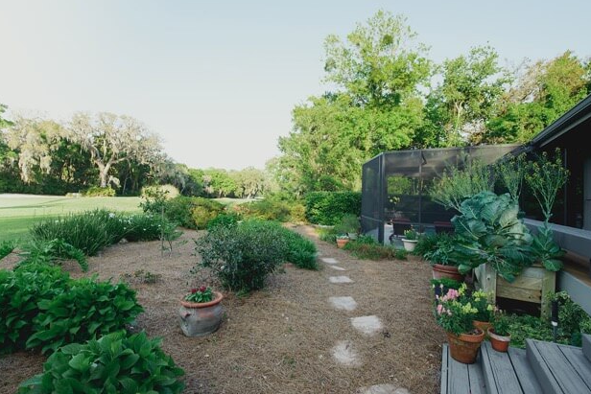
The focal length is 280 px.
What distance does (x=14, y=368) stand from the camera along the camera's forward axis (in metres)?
2.11

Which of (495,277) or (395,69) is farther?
(395,69)

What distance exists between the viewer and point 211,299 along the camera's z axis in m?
2.96

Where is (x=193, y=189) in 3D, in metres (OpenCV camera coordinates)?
(-10.92, -0.83, 29.88)

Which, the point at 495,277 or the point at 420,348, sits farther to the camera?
the point at 495,277

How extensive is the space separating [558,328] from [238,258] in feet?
11.1

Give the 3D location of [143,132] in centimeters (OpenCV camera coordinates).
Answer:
(-1479, -625, 2690)

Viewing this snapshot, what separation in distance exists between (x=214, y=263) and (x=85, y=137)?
28.2 metres

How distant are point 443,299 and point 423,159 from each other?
5532 mm

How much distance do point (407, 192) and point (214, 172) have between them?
3002 centimetres

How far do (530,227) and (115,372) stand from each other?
18.0 feet

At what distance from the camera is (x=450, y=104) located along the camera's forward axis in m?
16.9

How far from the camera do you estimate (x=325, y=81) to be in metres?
16.8

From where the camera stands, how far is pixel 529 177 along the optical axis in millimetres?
4462

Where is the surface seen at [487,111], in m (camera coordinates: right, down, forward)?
(10.95, -4.89, 16.49)

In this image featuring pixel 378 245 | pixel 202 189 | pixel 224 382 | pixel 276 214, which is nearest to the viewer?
pixel 224 382

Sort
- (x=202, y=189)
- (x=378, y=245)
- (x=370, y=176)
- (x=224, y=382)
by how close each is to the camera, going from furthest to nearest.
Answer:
(x=202, y=189)
(x=370, y=176)
(x=378, y=245)
(x=224, y=382)

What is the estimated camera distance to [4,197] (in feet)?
68.2

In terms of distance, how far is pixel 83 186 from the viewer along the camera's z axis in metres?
29.3

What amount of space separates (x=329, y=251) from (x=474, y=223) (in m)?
4.20

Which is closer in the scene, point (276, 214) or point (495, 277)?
point (495, 277)

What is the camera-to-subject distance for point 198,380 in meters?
2.17

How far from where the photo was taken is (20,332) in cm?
236
